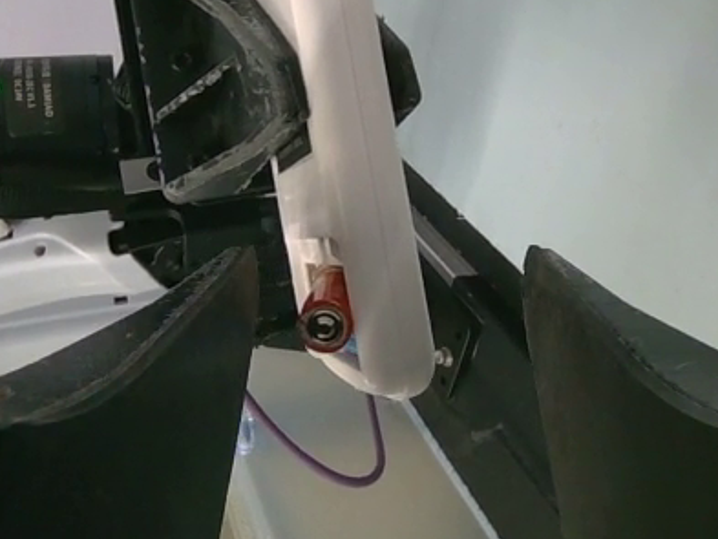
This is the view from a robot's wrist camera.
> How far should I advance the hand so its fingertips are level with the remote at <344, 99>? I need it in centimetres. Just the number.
1.8
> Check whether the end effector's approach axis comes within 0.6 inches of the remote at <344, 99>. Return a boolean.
false
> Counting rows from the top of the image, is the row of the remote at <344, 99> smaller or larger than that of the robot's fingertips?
smaller
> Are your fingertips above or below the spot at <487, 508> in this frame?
above
